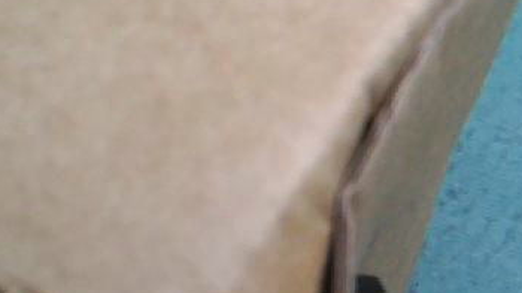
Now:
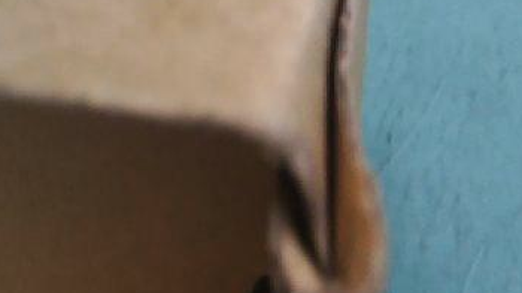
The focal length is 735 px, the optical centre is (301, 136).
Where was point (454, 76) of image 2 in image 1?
out of view
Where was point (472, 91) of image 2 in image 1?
out of view
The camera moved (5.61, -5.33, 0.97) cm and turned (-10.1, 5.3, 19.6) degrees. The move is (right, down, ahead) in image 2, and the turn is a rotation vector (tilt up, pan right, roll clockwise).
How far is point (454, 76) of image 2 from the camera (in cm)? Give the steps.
Same point in image 1: out of view, so can't triangulate
Depth ~ 26.4 cm
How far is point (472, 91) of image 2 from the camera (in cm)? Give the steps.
Same point in image 1: out of view, so can't triangulate
Depth ~ 26.2 cm
